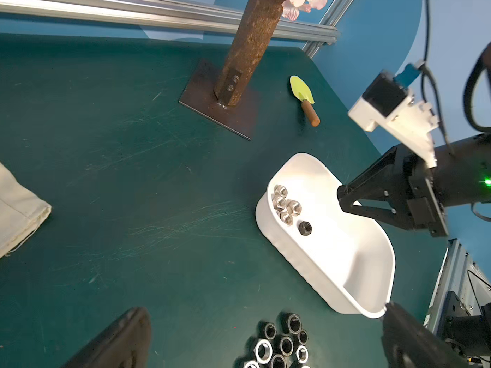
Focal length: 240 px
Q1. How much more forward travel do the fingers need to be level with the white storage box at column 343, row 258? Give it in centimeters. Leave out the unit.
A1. 25

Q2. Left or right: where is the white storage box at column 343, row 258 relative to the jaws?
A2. right

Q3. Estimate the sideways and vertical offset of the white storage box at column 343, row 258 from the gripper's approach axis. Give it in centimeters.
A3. right 14 and down 23

